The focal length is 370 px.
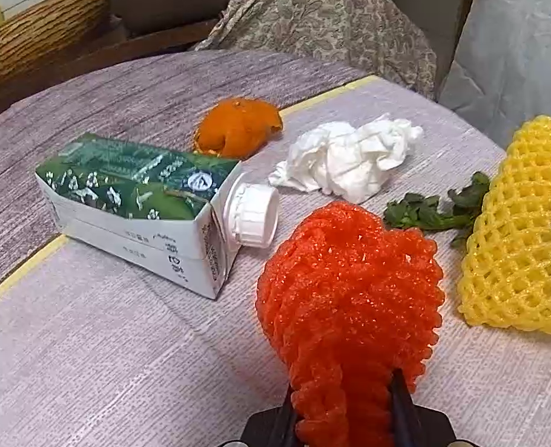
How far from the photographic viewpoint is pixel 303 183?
0.207 meters

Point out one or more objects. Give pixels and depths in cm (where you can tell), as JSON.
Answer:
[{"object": "red foam net", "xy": [348, 275]}, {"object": "cloth-covered table", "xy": [45, 396], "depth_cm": 13.3}, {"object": "green milk carton", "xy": [136, 208], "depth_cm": 14.3}, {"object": "orange peel", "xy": [239, 124], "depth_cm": 23.4}]

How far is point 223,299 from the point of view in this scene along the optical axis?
0.164m

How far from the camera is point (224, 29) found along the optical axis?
0.641m

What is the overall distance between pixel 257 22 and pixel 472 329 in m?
0.692

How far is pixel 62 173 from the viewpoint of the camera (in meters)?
0.166

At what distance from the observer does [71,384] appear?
0.137m

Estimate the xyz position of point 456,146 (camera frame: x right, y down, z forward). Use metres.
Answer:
(0.130, -0.062, 0.250)

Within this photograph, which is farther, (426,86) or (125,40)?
(426,86)

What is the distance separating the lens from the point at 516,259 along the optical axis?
12.7 cm

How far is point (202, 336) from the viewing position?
5.95 inches

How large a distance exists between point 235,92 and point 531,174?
262 mm

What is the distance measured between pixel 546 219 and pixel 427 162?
12.1 centimetres

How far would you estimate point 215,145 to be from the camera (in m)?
0.234

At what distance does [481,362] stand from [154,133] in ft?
0.894

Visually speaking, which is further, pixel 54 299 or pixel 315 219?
pixel 54 299

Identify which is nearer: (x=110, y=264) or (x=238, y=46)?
(x=110, y=264)

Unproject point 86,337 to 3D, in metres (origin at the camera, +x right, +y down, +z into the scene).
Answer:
(-0.092, 0.048, 0.154)
